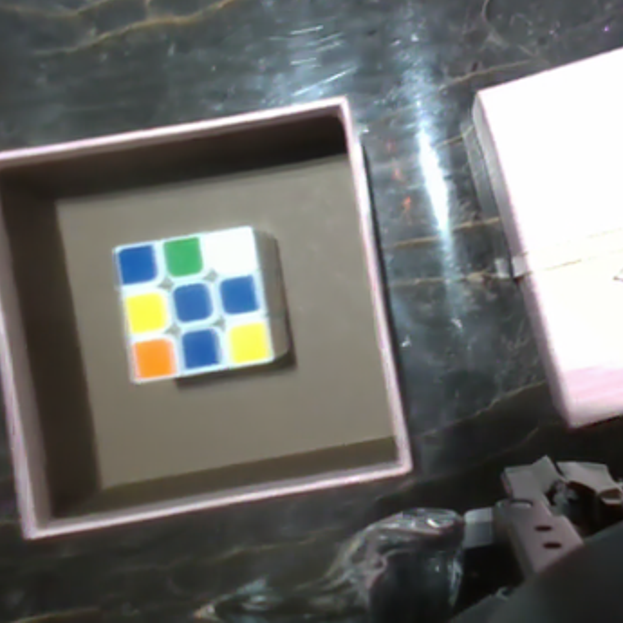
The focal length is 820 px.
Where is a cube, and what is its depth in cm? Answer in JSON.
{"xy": [199, 280], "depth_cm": 32.5}
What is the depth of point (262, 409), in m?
0.381
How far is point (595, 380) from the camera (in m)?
0.352
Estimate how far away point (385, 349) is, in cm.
31.1
